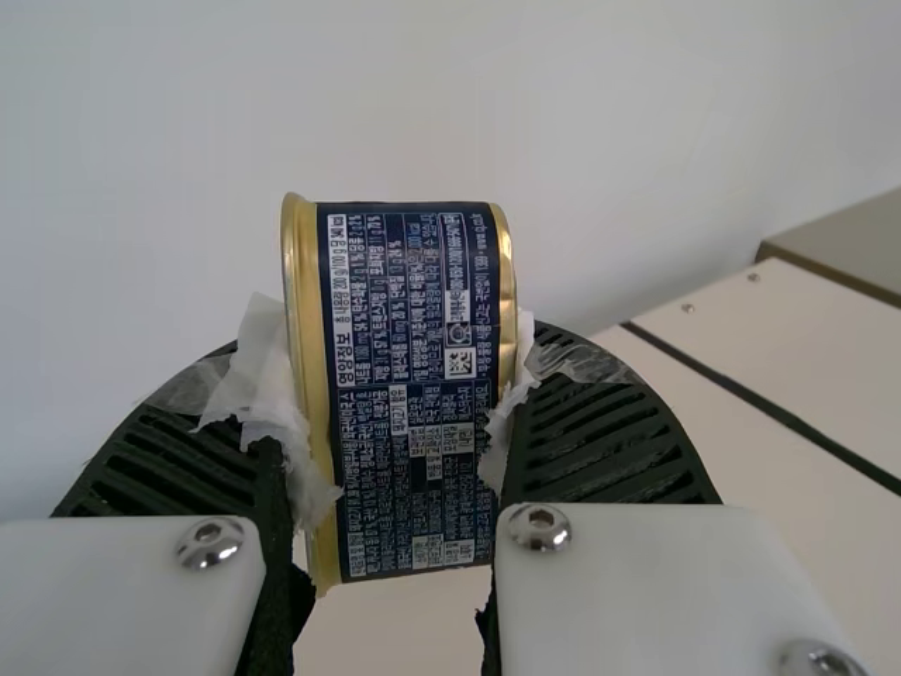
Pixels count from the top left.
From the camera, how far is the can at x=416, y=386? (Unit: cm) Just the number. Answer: 10.8
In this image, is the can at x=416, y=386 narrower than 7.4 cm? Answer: yes
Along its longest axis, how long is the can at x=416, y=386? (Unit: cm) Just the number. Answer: 7.7
